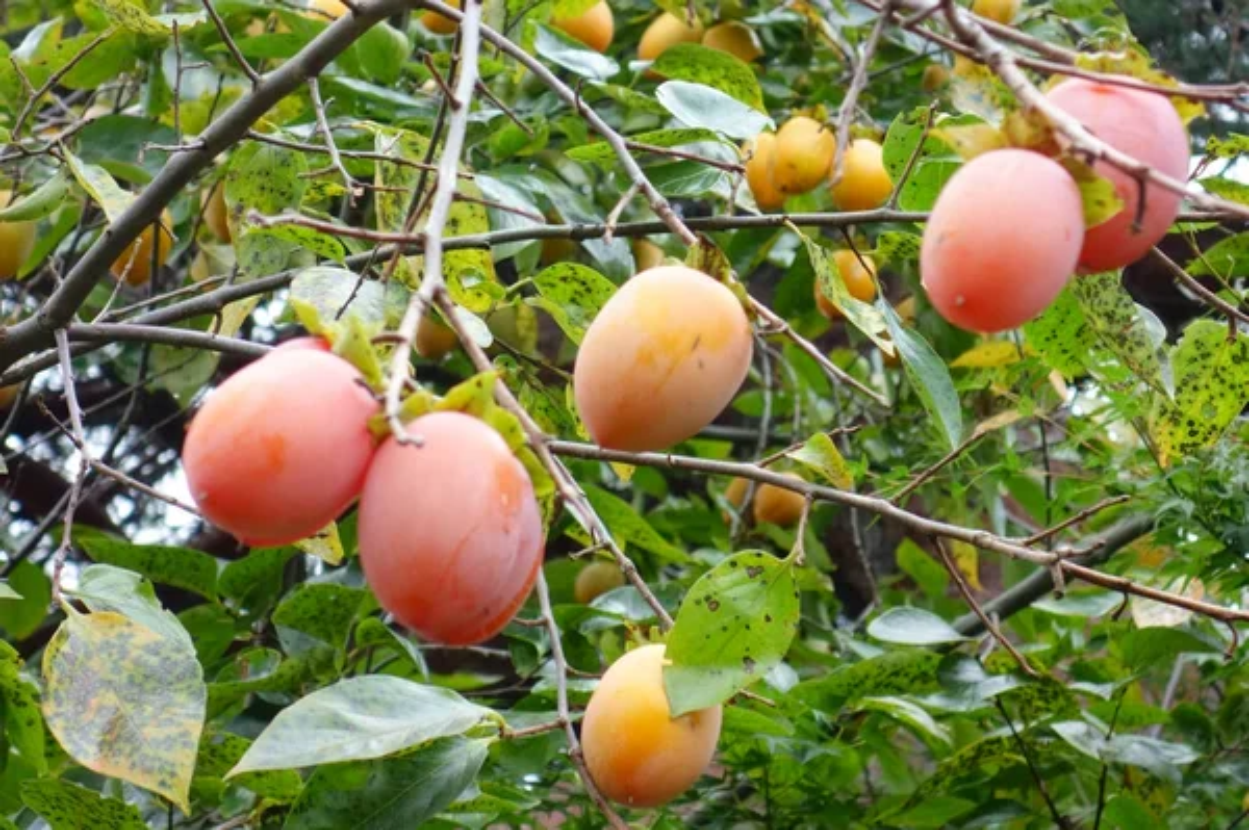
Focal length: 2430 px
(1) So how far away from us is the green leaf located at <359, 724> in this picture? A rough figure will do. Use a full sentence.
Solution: Measured from the camera, the green leaf located at <359, 724> is 86 cm away.
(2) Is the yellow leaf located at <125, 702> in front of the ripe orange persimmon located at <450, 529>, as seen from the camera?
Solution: no
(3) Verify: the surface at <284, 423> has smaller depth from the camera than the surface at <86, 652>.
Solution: yes
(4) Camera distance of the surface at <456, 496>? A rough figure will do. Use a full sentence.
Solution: In this image, the depth of the surface at <456, 496> is roughly 68 cm.
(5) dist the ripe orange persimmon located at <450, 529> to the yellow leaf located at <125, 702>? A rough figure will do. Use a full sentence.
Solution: The ripe orange persimmon located at <450, 529> and the yellow leaf located at <125, 702> are 23 cm apart.
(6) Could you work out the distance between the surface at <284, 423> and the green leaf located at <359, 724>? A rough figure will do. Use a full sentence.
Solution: The distance from the surface at <284, 423> to the green leaf located at <359, 724> is 21 cm.
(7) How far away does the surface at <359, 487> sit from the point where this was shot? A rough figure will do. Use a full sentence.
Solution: From the look of it, the surface at <359, 487> is 70 cm from the camera.
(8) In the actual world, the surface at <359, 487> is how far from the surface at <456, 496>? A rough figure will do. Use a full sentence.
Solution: The surface at <359, 487> and the surface at <456, 496> sit about 4 cm from each other.
